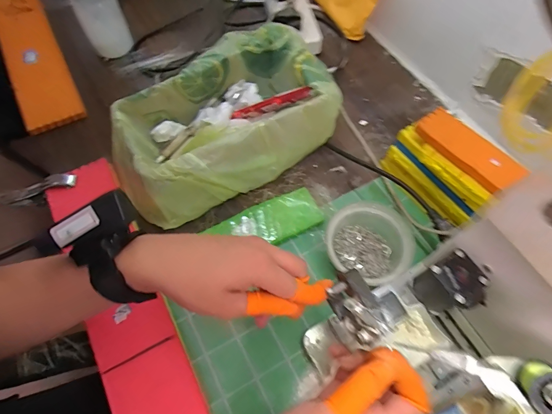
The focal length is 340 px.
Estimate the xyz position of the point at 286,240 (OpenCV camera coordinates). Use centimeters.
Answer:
(1.3, 4.3, 43.0)

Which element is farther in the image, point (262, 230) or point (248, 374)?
point (262, 230)

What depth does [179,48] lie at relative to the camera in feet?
1.895

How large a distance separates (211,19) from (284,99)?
12.60 inches

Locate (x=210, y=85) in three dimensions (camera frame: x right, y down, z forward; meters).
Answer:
(-0.088, -0.164, 0.453)

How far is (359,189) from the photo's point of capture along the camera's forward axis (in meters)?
0.479

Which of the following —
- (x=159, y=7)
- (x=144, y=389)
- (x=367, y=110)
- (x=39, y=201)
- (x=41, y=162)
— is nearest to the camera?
(x=144, y=389)

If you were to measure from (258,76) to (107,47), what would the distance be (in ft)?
0.956

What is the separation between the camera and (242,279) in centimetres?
27.4

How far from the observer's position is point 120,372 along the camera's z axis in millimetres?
341

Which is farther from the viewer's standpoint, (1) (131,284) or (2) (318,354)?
(2) (318,354)

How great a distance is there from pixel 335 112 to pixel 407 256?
20.5cm

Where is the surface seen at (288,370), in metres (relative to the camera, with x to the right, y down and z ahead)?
(0.014, 0.180, 0.371)

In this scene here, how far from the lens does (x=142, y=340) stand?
354 mm

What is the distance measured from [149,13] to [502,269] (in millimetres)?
644

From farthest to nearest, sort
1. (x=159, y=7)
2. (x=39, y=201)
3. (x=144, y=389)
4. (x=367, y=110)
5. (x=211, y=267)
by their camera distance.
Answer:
1. (x=159, y=7)
2. (x=367, y=110)
3. (x=39, y=201)
4. (x=144, y=389)
5. (x=211, y=267)

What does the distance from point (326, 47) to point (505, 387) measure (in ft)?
1.804

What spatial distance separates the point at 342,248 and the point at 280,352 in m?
0.139

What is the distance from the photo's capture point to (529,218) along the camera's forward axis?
0.213 m

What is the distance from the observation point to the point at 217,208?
45.0 centimetres

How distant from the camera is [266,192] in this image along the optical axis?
0.462 metres

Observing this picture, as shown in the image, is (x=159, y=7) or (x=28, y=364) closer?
(x=28, y=364)

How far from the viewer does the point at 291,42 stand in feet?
1.395
